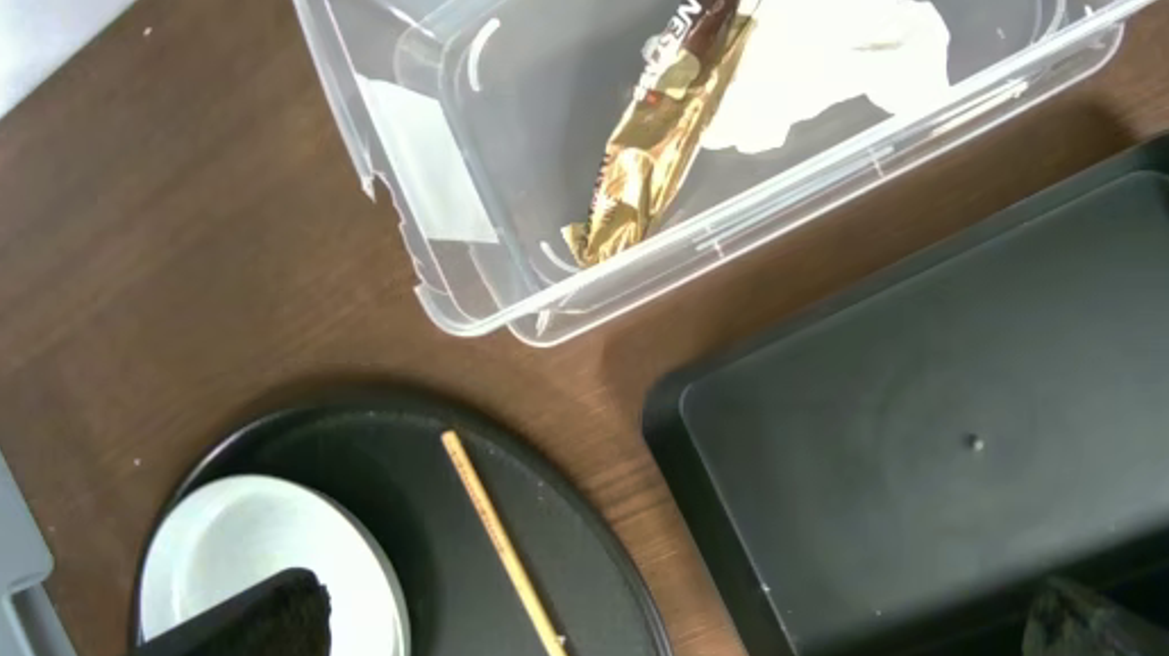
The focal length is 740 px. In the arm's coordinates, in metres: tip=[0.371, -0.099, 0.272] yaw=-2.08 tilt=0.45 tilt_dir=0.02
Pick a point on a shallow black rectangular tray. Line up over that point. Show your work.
Shallow black rectangular tray: pixel (1070, 405)
Spot straight below the gripper: (807, 393)
Gap right in the image ≈ 0.119 m
Gap up in the image ≈ -0.001 m
Image right, in the arm's axes = (cos(yaw), sin(yaw)) = (cos(-2.08), sin(-2.08)) = (-0.487, -0.873)
Image up, in the arm's axes = (-sin(yaw), cos(yaw)) = (0.873, -0.487)
Move = gap right · image right + gap up · image up = 0.119 · (-0.487, -0.873) + (-0.001) · (0.873, -0.487) = (-0.059, -0.103) m
New position = tip + move = (0.371, -0.099) + (-0.059, -0.103) = (0.312, -0.202) m
Length of the move = √((-0.059)² + (-0.103)²) = 0.119 m
Already lined up (within 0.02 m)? 0.119 ≥ 0.02, so no
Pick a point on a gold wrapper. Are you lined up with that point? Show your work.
Gold wrapper: pixel (695, 51)
Spot straight below the gripper: (807, 393)
Gap right in the image ≈ -0.044 m
Gap up in the image ≈ 0.146 m
Image right, in the arm's axes = (cos(yaw), sin(yaw)) = (cos(-2.08), sin(-2.08)) = (-0.487, -0.873)
Image up, in the arm's axes = (-sin(yaw), cos(yaw)) = (0.873, -0.487)
Move = gap right · image right + gap up · image up = -0.044 · (-0.487, -0.873) + 0.146 · (0.873, -0.487) = (0.149, -0.033) m
New position = tip + move = (0.371, -0.099) + (0.149, -0.033) = (0.520, -0.132) m
Length of the move = √(0.149² + (-0.033)²) = 0.153 m
Lined up (within 0.02 m)? 0.153 ≥ 0.02, so no
